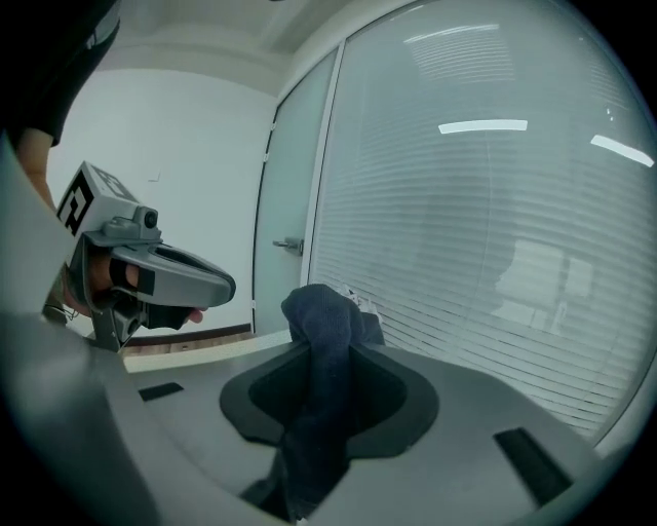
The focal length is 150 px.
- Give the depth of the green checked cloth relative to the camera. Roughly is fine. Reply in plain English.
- I don't see any green checked cloth in this image.
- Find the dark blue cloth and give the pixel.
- (319, 308)
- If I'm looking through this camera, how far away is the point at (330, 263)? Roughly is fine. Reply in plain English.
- Estimated at 567 mm.
